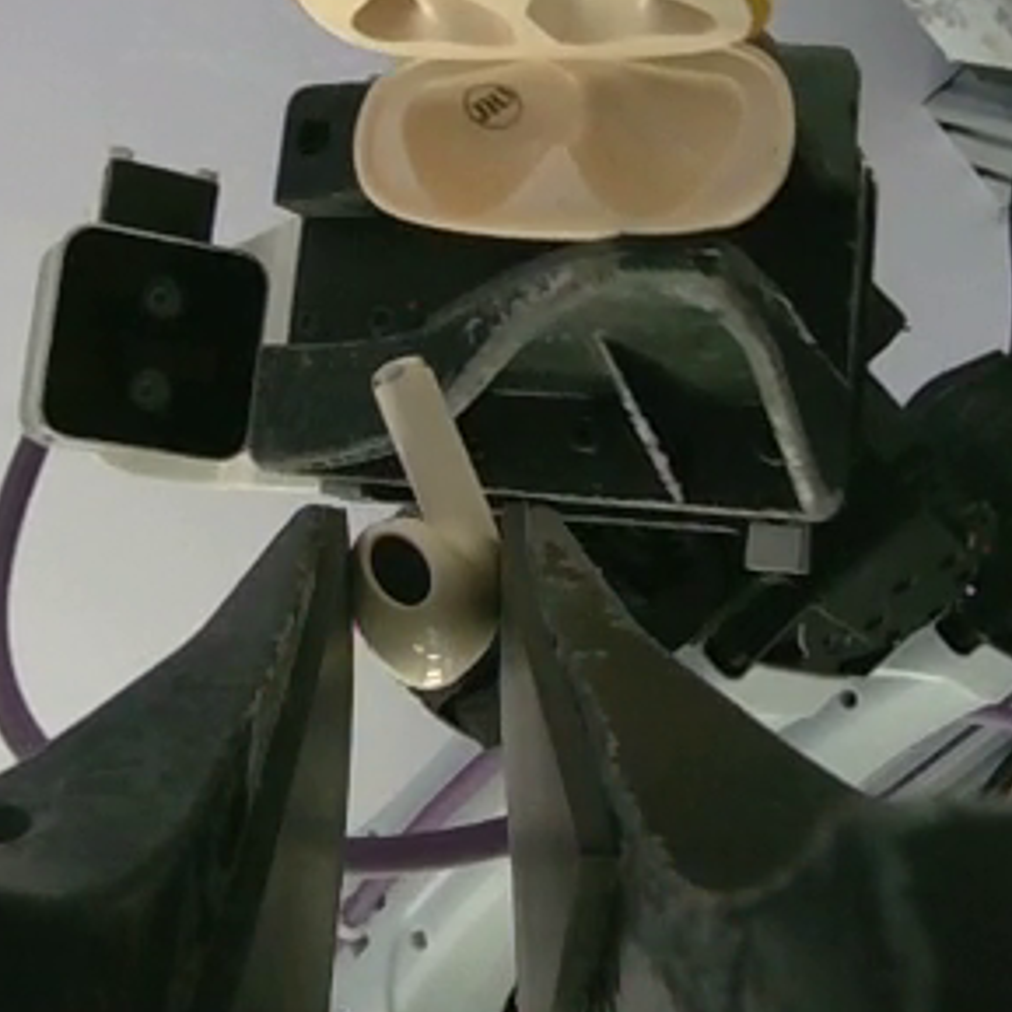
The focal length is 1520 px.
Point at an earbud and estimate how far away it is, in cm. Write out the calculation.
Location: (428, 548)
Edge pixels: (425, 365), (425, 688)
Apparent size = 688 - 365 = 323 px
True size ≈ 3.2 cm
Depth = focal length · true size / apparent size = 1520 · 3.2 / 323 = 15.1 cm
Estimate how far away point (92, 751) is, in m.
0.085
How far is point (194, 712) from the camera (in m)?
0.091
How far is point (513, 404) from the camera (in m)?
0.248
